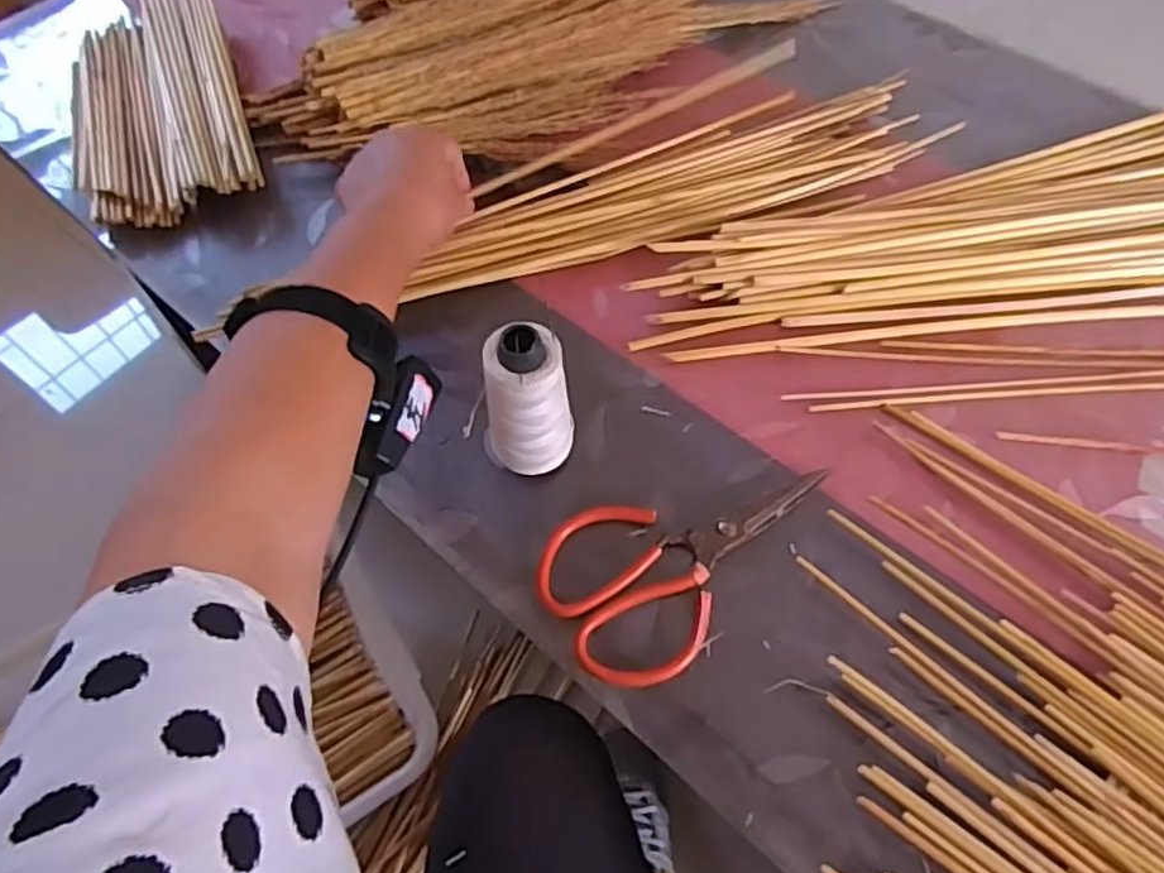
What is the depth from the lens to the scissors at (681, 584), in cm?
45.8
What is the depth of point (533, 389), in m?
0.421
